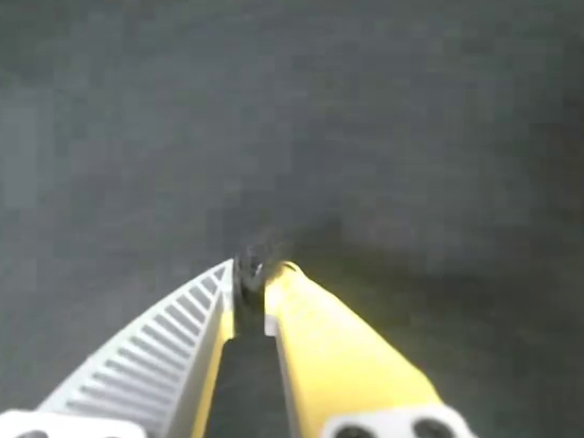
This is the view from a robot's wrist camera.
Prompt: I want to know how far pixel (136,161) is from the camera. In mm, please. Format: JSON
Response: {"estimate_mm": 140}

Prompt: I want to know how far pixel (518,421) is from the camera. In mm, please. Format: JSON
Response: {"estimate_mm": 157}

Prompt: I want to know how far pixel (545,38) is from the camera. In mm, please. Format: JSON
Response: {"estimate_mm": 135}

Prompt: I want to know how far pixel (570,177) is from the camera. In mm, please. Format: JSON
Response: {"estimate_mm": 142}

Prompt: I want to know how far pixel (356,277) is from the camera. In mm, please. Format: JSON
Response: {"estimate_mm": 148}

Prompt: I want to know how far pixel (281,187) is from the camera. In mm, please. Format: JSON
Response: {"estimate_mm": 142}

